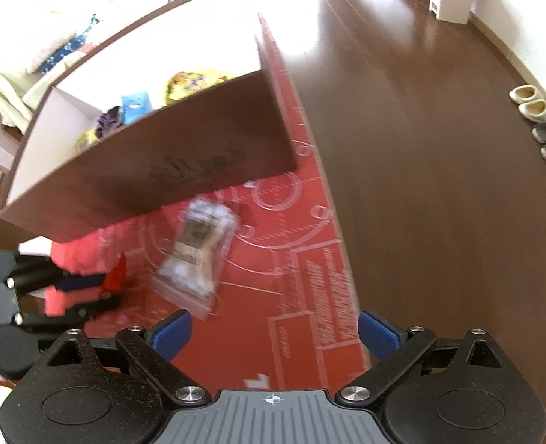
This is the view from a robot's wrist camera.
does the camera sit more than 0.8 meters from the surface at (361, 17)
yes
